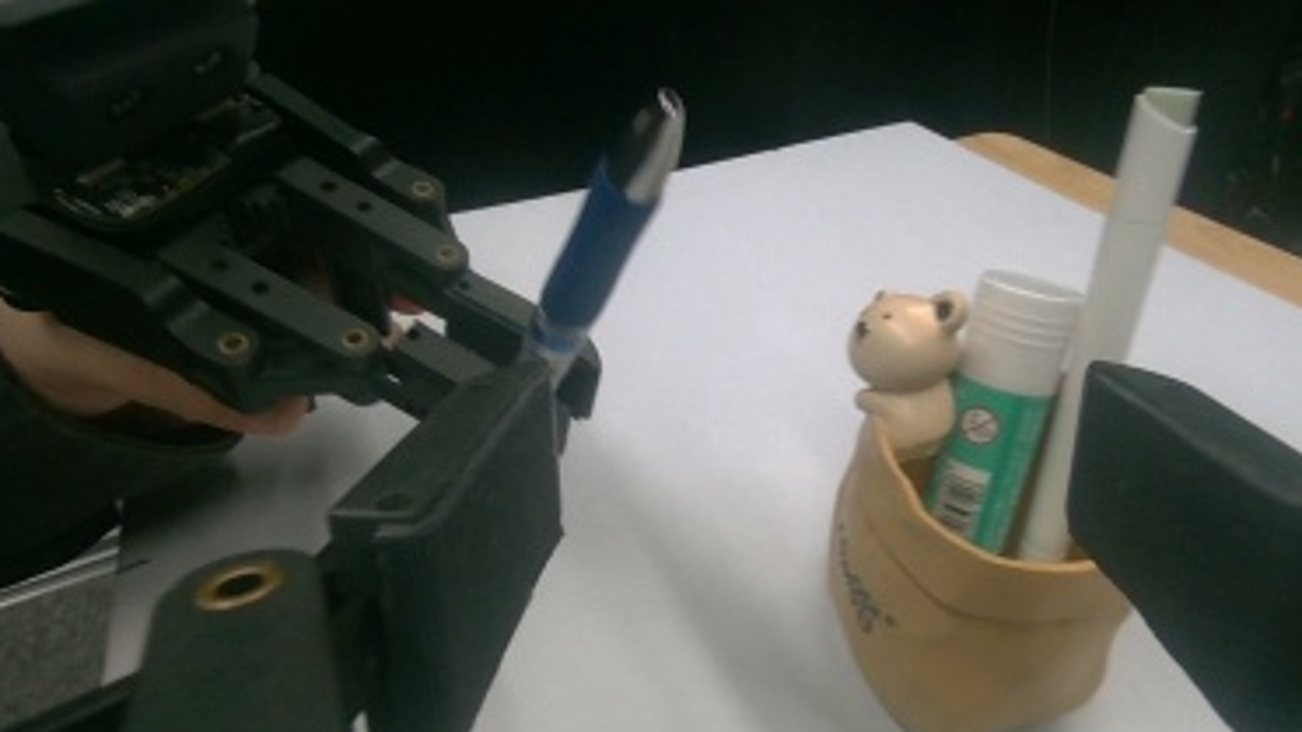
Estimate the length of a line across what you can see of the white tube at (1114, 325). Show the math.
Real size ≈ 1.4 cm
Edges: (1079, 316), (1137, 331)
Apparent size = √((1137 − 1079)² + (331 − 316)²) = 60 px
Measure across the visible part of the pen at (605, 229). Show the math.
Real size ≈ 1.1 cm
Edges: (578, 217), (635, 243)
Apparent size = √((635 − 578)² + (243 − 217)²) = 63 px
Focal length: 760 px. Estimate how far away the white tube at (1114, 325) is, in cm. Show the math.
Distance from the camera = focal length × real size / apparent size = 760 × 1.4 / 60 = 17.7 cm
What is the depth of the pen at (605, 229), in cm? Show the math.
Distance from the camera = focal length × real size / apparent size = 760 × 1.1 / 63 = 13.3 cm
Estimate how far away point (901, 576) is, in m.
0.176
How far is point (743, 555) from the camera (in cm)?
25.0
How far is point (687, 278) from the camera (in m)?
0.391
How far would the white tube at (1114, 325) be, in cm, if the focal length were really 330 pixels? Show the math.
Distance from the camera = focal length × real size / apparent size = 330 × 1.4 / 60 = 7.7 cm
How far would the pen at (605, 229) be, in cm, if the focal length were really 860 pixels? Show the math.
Distance from the camera = focal length × real size / apparent size = 860 × 1.1 / 63 = 15.0 cm
